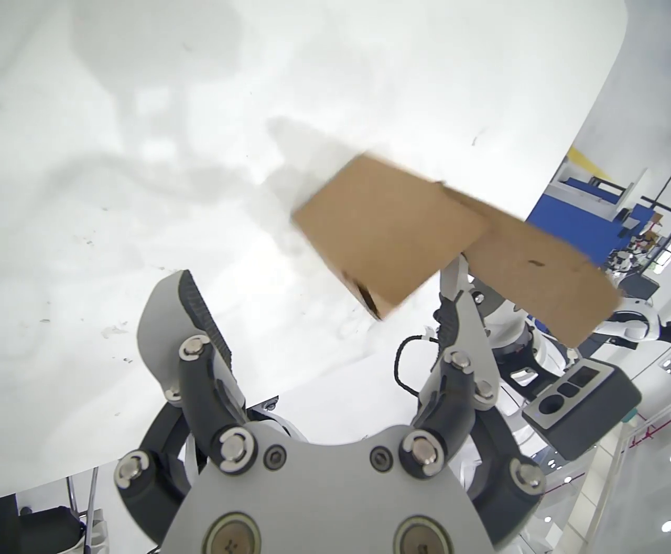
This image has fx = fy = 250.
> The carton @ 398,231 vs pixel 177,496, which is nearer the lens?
Pixel 177,496
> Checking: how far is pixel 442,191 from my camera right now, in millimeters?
Approximately 151 millimeters
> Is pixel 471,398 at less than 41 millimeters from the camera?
No
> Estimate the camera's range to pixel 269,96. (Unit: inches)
Approximately 5.7 inches
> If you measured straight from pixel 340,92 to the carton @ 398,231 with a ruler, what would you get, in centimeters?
Approximately 10.3 centimeters
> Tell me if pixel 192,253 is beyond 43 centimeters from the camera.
No
